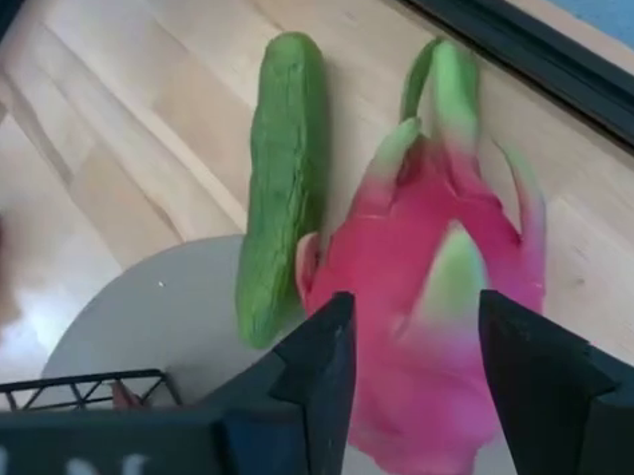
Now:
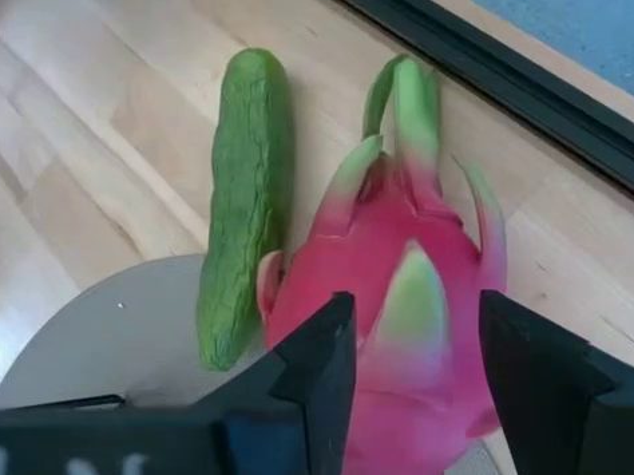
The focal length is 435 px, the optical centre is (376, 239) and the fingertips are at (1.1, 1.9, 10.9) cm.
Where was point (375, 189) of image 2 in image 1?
[413, 171]
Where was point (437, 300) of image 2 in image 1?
[479, 279]
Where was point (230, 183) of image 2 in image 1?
[268, 166]
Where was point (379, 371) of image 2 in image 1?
[418, 349]
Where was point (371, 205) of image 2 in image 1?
[410, 186]
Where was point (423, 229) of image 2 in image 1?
[463, 210]
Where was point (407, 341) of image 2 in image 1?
[448, 320]
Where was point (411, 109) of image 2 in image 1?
[449, 92]
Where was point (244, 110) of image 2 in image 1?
[282, 94]
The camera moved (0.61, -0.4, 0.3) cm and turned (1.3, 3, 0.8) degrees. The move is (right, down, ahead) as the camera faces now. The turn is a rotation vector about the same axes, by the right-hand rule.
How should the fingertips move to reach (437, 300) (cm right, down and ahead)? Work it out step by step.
Match in image 1: (479, 279)
Lens distortion: small
With the camera's turn undone = (479, 279) rotated by (-1.3, -3, -0.8) degrees = (456, 287)
Disparity in x = 456 - 437 = 19 px
Pixels from centre = 456 - 376 = 80 px
Depth = (focal length * move right - pixels from centre * move ahead) / disparity = (435 * 0.61 - 80 * 0.3) / 19 = (265.35 - 24) / 19 = 241.35 / 19 = 12.7 cm
Right of the camera = (x - centre x) * depth / focal length = (437 - 376) * 12.7 / 435 = 1.8 cm
Down from the camera = (y - centre y) * depth / focal length = (300 - 239) * 12.7 / 435 = 1.8 cm
Offset = (right, down, depth) - fingertips = (1.8, 1.8, 12.7) - (1.1, 1.9, 10.9) = (0.7, -0.1, 1.8) cm
Would closing now pinch that exact spot? no
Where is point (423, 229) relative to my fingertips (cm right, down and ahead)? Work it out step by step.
Match in image 1: (463, 210)
Lens distortion: small
With the camera's turn undone = (463, 210) rotated by (-1.3, -3, -0.8) degrees = (439, 219)
Disparity in x = 439 - 423 = 16 px
Pixels from centre = 439 - 376 = 63 px
Depth = (focal length * move right - pixels from centre * move ahead) / disparity = (435 * 0.61 - 63 * 0.3) / 16 = (265.35 - 18.9) / 16 = 246.45 / 16 = 15.4 cm
Right of the camera = (x - centre x) * depth / focal length = (423 - 376) * 15.4 / 435 = 1.7 cm
Down from the camera = (y - centre y) * depth / focal length = (229 - 239) * 15.4 / 435 = -0.4 cm
Offset = (right, down, depth) - fingertips = (1.7, -0.4, 15.4) - (1.1, 1.9, 10.9) = (0.6, -2.3, 4.5) cm
Would closing now pinch that exact spot? no
